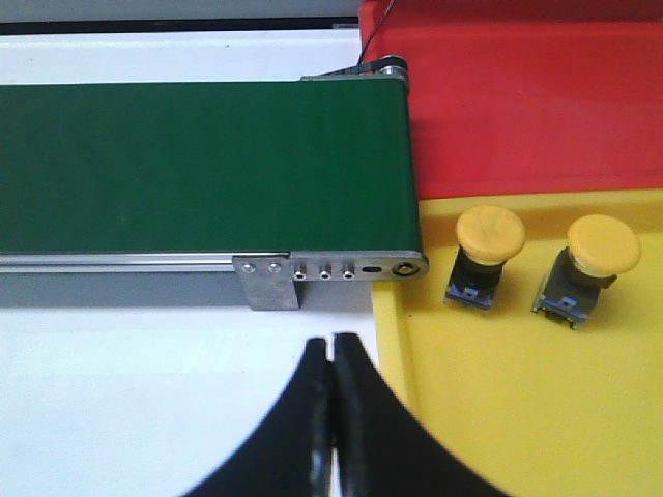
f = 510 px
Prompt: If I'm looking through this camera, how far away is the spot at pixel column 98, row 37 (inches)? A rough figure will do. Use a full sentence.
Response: Seen from the camera, the spot at pixel column 98, row 37 lies at a depth of 21 inches.

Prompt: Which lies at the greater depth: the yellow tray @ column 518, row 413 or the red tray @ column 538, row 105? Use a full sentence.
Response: When the yellow tray @ column 518, row 413 and the red tray @ column 538, row 105 are compared by camera distance, the farther is the red tray.

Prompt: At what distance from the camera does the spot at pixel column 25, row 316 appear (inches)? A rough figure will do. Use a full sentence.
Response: Looking through the camera, the spot at pixel column 25, row 316 is about 14 inches away.

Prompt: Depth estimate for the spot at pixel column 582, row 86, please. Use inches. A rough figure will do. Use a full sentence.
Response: The range from the camera to the spot at pixel column 582, row 86 is 18 inches.

